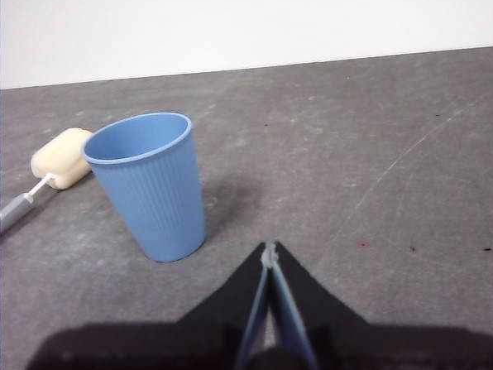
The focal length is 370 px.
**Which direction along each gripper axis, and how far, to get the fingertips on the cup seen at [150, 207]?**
Left 8.7 cm, down 4.6 cm, forward 13.2 cm

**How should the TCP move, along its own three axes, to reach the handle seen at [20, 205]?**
Left 26.2 cm, down 9.6 cm, forward 24.2 cm

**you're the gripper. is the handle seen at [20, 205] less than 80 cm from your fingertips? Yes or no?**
Yes

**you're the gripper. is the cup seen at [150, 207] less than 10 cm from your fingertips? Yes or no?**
No

